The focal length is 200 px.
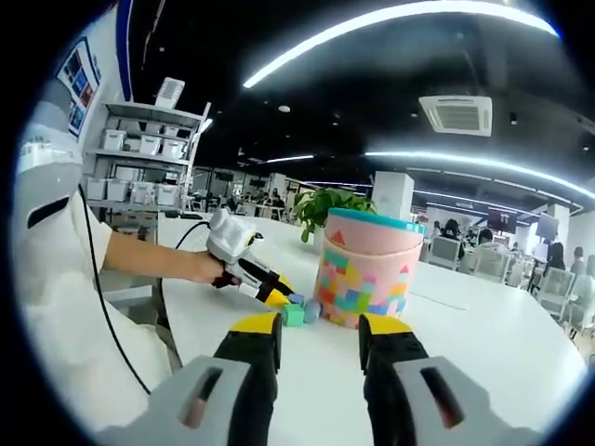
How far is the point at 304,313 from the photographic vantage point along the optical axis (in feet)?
1.02

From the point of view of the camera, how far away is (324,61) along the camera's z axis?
1736mm

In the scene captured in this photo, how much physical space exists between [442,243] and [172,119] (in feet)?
12.82

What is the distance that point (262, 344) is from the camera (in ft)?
0.24

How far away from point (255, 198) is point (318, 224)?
5.67 meters

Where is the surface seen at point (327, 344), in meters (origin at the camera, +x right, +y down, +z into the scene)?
(0.022, 0.178, 0.258)

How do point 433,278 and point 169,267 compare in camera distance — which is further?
point 433,278

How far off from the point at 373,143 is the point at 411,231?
4142 mm

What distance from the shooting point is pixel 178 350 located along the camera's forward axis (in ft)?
0.53

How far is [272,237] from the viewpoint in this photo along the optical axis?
3.488 ft

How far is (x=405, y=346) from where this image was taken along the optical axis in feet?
0.23

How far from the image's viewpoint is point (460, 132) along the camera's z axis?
198.3 centimetres

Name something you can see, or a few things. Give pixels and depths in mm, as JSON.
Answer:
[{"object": "tub", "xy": [365, 281], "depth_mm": 298}]

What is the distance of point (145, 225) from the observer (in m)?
1.84

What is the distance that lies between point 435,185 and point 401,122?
3577 millimetres

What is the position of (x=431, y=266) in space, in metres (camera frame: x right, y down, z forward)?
(0.681, 0.225, 0.956)

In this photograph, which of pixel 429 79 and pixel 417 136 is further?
pixel 417 136

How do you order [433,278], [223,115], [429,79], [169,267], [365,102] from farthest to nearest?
1. [223,115]
2. [365,102]
3. [429,79]
4. [433,278]
5. [169,267]
